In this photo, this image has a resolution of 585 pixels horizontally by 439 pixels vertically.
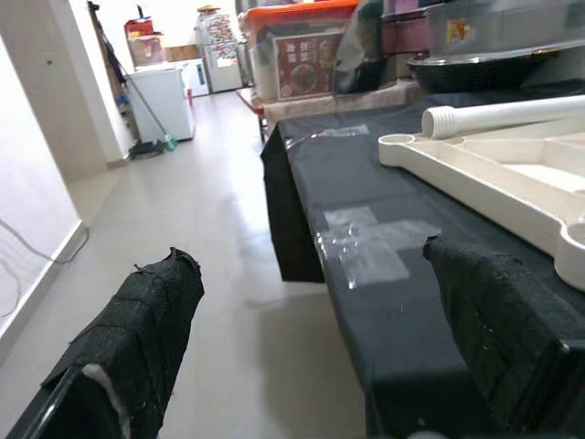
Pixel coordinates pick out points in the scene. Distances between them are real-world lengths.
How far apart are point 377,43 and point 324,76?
0.739 ft

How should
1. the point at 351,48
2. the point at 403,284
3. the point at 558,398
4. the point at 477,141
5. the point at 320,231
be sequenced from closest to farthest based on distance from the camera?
1. the point at 558,398
2. the point at 403,284
3. the point at 320,231
4. the point at 477,141
5. the point at 351,48

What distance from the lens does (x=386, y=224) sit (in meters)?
0.420

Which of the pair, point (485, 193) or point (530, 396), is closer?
point (530, 396)

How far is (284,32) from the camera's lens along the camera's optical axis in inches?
46.70

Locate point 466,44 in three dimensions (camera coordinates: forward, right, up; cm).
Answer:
(101.1, 47.0, 47.9)

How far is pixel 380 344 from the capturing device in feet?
0.869

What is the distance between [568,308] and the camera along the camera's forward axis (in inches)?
2.58

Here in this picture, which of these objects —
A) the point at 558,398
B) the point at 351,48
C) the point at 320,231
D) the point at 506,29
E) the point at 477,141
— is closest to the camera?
the point at 558,398

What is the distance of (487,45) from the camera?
95.2cm

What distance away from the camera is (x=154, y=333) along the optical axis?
7.5 centimetres

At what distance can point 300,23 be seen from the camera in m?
1.183

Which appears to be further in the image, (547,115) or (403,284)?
(547,115)

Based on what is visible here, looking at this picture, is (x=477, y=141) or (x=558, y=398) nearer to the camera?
(x=558, y=398)

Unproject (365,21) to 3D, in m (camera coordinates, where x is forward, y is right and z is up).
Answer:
(1.228, 0.234, 0.656)

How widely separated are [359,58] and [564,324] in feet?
4.338

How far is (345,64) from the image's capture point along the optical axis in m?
1.238

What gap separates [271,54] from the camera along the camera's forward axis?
1217mm

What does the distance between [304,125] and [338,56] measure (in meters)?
0.487

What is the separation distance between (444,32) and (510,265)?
3.968 feet

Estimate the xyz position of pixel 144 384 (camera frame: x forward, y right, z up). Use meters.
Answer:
(0.072, -0.029, -0.032)

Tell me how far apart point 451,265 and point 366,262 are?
0.270 meters

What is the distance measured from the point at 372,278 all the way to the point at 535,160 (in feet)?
1.108
